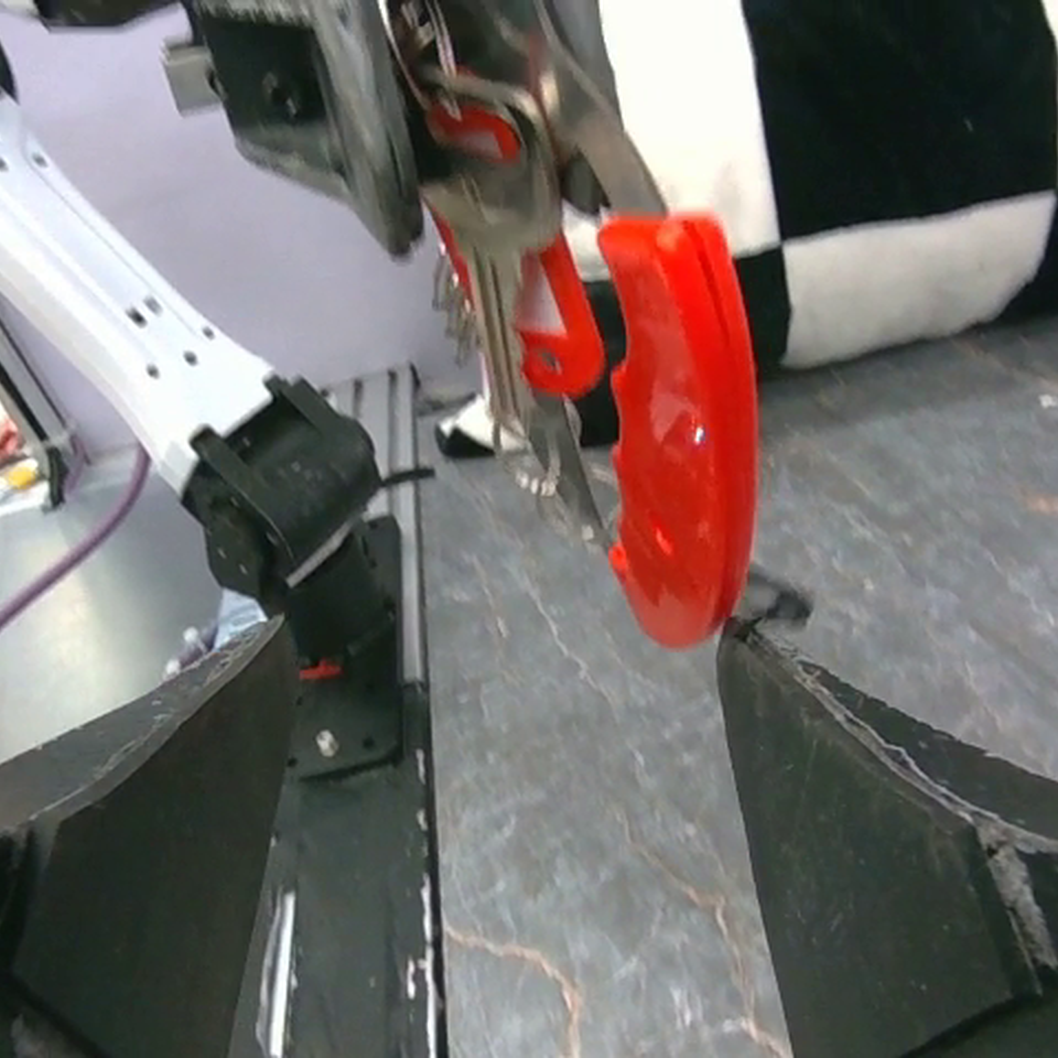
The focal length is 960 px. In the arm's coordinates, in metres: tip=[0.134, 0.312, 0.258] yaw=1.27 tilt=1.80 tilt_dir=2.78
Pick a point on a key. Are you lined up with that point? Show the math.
Key: at (492, 298)
Where the gripper would land if it went straight down: (505, 639)
Gap right in the picture: about 0.012 m
Gap up in the picture: about 0.003 m
Picture right, in the arm's axes = (cos(yaw), sin(yaw)) = (cos(1.27), sin(1.27)) = (0.296, 0.955)
Picture up, in the arm's axes = (-sin(yaw), cos(yaw)) = (-0.955, 0.296)
Move = gap right * picture right + gap up * picture up = 0.012 * (0.296, 0.955) + 0.003 * (-0.955, 0.296) = (0.001, 0.012) m
Goal = tip + move = (0.134, 0.312) + (0.001, 0.012) = (0.135, 0.324) m
Length of the move = sqrt(0.001^2 + 0.012^2) = 0.012 m
Lined up (within 0.02 m)? 0.012 < 0.02, so yes
